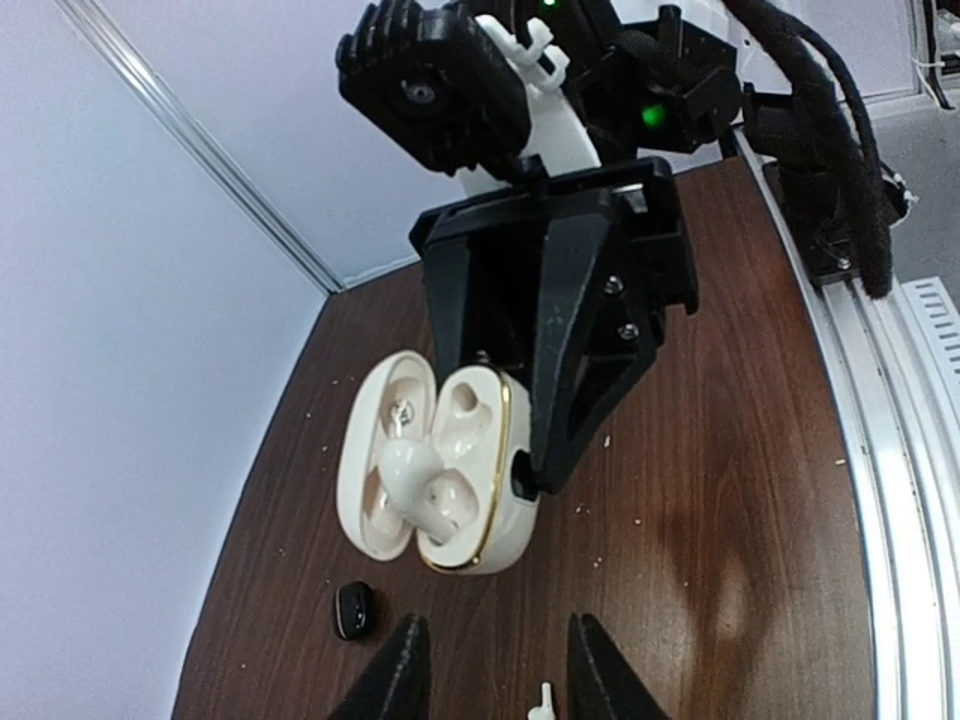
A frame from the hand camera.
Where in 3D space is the lid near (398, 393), relative to the camera? Use the camera axes x right, y up, z backward and give the answer in cm.

(-2.5, -0.5, -12.9)

Relative to the camera, what is the 3D location of the white earbud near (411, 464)? Give three values in cm along the axes x right, y up, z backward.

(-1.8, -2.0, -11.1)

